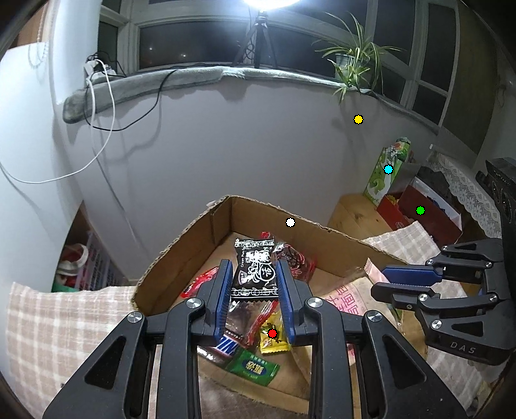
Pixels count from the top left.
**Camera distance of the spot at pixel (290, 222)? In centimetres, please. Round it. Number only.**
22

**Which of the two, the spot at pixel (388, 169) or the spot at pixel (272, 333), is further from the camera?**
spot at pixel (388, 169)

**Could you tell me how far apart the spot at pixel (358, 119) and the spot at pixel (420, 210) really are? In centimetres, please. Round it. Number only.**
41

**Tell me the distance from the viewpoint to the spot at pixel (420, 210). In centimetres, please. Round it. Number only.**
55

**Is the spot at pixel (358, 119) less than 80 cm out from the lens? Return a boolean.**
True

